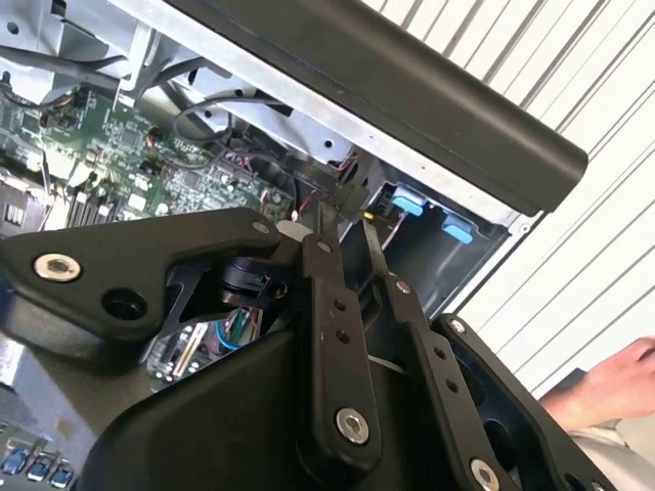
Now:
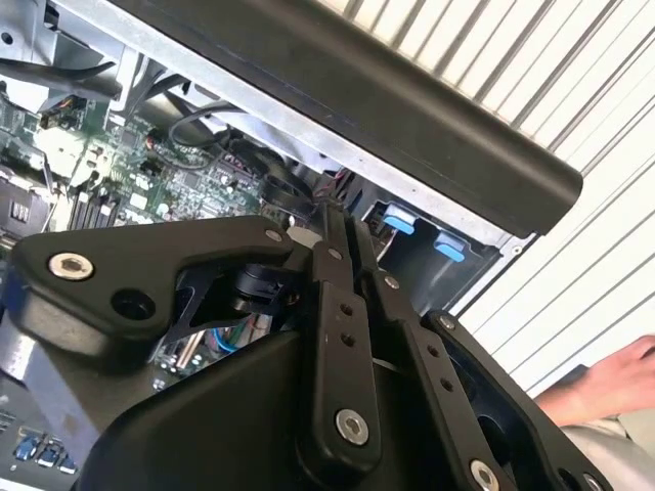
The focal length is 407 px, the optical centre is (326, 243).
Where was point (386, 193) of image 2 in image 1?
[394, 174]
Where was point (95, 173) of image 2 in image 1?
[93, 174]
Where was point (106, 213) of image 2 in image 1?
[104, 214]
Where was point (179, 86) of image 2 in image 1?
[185, 75]
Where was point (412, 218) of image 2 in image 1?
[421, 200]
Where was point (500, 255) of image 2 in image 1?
[509, 234]
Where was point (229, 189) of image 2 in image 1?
[230, 188]
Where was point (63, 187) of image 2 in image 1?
[60, 189]
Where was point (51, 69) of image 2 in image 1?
[57, 58]
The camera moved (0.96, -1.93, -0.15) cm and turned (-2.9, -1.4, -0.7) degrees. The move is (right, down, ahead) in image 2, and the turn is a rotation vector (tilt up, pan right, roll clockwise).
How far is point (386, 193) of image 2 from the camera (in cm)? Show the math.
In image 1: (394, 174)
Lens distortion: small
Corrected for the turn = (394, 174) rotated by (2.9, 1.4, 0.7) degrees = (406, 153)
Shift in y = 153 - 193 = -40 px
Pixels from centre = 153 - 243 = -90 px
Depth = (focal length × move down - pixels from centre × move ahead) / shift = (407 × (-1.93) - (-90) × (-0.15)) / (-40) = (-785.51 - 13.5) / (-40) = -799.01 / (-40) = 20.0 cm
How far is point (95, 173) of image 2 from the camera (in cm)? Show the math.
In image 1: (93, 174)
Lens distortion: small
Corrected for the turn = (93, 174) rotated by (2.9, 1.4, 0.7) degrees = (105, 151)
Shift in y = 151 - 173 = -22 px
Pixels from centre = 151 - 243 = -92 px
Depth = (focal length × move down - pixels from centre × move ahead) / shift = (407 × (-1.93) - (-92) × (-0.15)) / (-22) = (-785.51 - 13.8) / (-22) = -799.31 / (-22) = 36.3 cm
